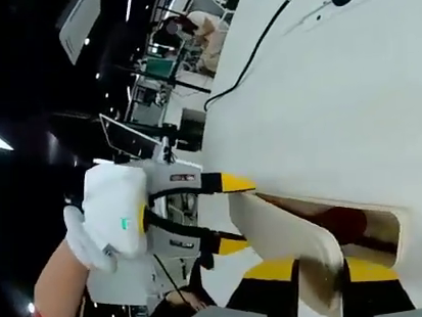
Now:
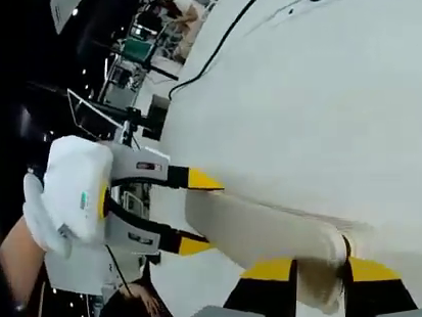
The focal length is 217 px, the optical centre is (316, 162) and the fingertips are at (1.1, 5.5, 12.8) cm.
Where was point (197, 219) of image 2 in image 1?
[238, 219]
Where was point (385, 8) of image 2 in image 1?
[407, 8]
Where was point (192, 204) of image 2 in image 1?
[233, 205]
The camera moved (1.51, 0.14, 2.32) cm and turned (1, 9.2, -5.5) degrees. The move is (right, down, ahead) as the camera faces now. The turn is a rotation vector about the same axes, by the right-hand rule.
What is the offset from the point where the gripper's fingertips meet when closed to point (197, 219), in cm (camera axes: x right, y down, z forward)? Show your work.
In image 1: (238, 219)
Lens distortion: too large to triangulate
Estimated depth ≈ 22.3 cm
Right of the camera ≈ -14.1 cm
Down from the camera ≈ 6.7 cm
From the fingertips = (right, down, depth) - fingertips = (-14.1, 6.7, 22.3) - (1.1, 5.5, 12.8) = (-15.2, 1.2, 9.5) cm
Is that point where the fingertips would close? no
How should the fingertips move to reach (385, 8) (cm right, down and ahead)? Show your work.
In image 1: (407, 8)
Lens distortion: too large to triangulate
Estimated depth ≈ 17.5 cm
Right of the camera ≈ 7.3 cm
Down from the camera ≈ -16.1 cm
From the fingertips = (right, down, depth) - fingertips = (7.3, -16.1, 17.5) - (1.1, 5.5, 12.8) = (6.2, -21.6, 4.7) cm
Is that point where the fingertips would close? no
